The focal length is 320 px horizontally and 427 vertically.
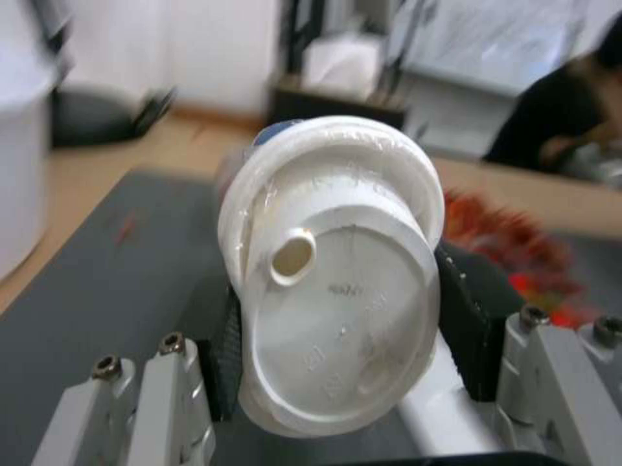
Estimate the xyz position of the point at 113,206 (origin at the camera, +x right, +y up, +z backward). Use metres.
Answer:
(-0.185, 0.021, -0.297)

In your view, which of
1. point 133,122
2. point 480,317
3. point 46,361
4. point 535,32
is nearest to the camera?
point 480,317

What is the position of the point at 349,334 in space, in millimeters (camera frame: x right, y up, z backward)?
(13, -24, -100)

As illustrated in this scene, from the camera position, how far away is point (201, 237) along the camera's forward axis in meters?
0.29

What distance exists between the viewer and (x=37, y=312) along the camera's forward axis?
194 mm

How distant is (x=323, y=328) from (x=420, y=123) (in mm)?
2750

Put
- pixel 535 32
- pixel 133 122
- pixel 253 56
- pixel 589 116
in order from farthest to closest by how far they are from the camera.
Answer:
pixel 535 32 → pixel 589 116 → pixel 253 56 → pixel 133 122

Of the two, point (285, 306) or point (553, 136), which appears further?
point (553, 136)

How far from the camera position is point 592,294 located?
32.2 cm

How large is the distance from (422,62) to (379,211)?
2.49m

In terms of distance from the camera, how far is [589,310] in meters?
0.30

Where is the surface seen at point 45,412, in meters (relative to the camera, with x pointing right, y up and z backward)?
(-0.130, -0.065, -0.153)

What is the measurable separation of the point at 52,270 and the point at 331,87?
42.2cm

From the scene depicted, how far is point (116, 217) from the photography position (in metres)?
0.28

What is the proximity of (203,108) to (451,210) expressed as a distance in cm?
39.9

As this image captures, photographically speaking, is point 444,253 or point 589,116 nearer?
point 444,253

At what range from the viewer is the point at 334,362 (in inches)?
4.02

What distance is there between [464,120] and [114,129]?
2774 mm

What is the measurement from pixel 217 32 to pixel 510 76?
8.594 feet

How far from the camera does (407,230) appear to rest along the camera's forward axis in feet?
0.30

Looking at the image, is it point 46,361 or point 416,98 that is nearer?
point 46,361

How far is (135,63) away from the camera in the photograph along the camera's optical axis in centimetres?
52.4

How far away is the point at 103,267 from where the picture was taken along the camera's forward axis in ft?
0.77
